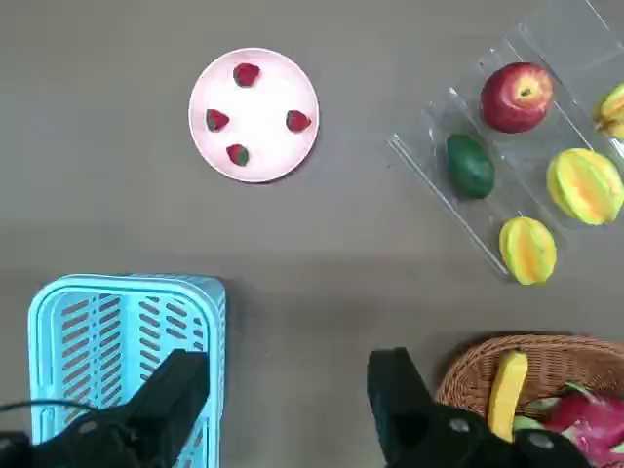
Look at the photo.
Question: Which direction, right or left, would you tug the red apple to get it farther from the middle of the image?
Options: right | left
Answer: right

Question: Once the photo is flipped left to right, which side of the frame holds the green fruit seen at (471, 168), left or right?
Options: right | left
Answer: left

